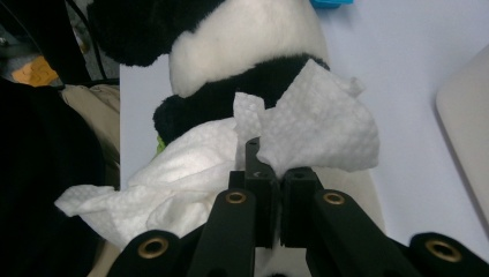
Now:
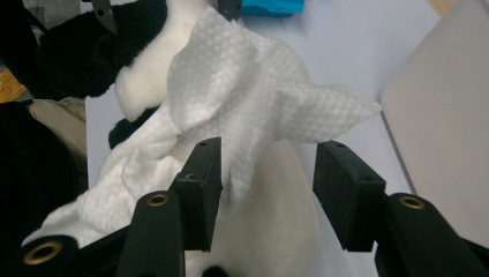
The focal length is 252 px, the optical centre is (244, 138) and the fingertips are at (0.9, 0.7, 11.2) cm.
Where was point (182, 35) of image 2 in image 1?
[255, 1]
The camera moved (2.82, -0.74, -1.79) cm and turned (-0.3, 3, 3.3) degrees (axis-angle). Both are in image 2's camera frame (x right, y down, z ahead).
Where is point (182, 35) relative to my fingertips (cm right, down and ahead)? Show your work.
In image 1: (255, 1)
Lens distortion: small
With the camera's turn undone = (255, 1) rotated by (0.3, -3, -3.3) degrees = (234, -1)
Disparity in x = 234 - 182 = 52 px
Pixels from centre = 234 - 244 = -10 px
Depth = (focal length * move right - pixels from centre * move ahead) / disparity = (252 * 2.82 - (-10) * (-1.79)) / 52 = (710.64 - 17.9) / 52 = 692.74 / 52 = 13.3 cm
Right of the camera = (x - centre x) * depth / focal length = (182 - 244) * 13.3 / 252 = -3.3 cm
Down from the camera = (y - centre y) * depth / focal length = (35 - 138) * 13.3 / 252 = -5.4 cm
Offset = (right, down, depth) - fingertips = (-3.3, -5.4, 13.3) - (0.9, 0.7, 11.2) = (-4.2, -6.1, 2.1) cm
Would closing now pinch that exact spot? no
